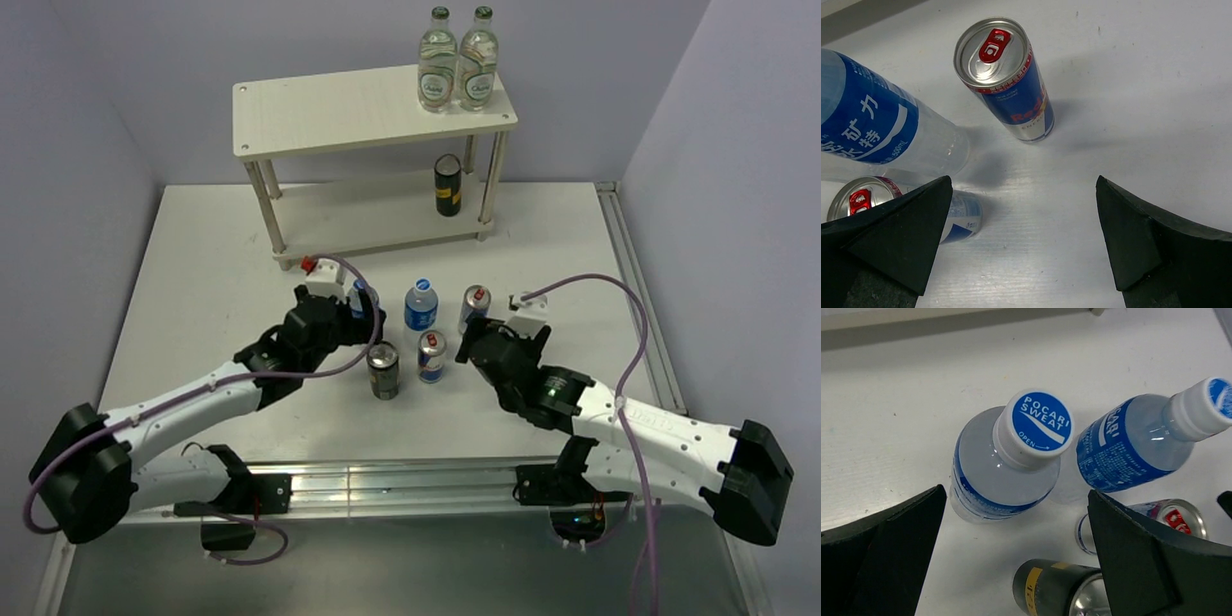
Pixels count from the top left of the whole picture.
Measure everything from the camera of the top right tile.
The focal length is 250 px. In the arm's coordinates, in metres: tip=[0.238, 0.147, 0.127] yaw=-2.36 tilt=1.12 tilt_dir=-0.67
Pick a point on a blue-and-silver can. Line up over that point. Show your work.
Blue-and-silver can: pixel (1004, 77)
Where the gripper would land: (1056, 196)
Offset right in the image ≈ -0.010 m
Offset up in the image ≈ 0.066 m
Image right, in the arm's axes = (cos(yaw), sin(yaw)) = (cos(-2.36), sin(-2.36)) = (-0.710, -0.704)
Image up, in the arm's axes = (-sin(yaw), cos(yaw)) = (0.704, -0.710)
Move = offset right × image right + offset up × image up = -0.010 × (-0.710, -0.704) + 0.066 × (0.704, -0.710) = (0.054, -0.040) m
Goal = tip + move = (0.238, 0.147) + (0.054, -0.040) = (0.292, 0.107) m
Length of the move = √(0.054² + (-0.040)²) = 0.067 m
Lined up before the move (within 0.02 m)? 0.067 ≥ 0.02, so no
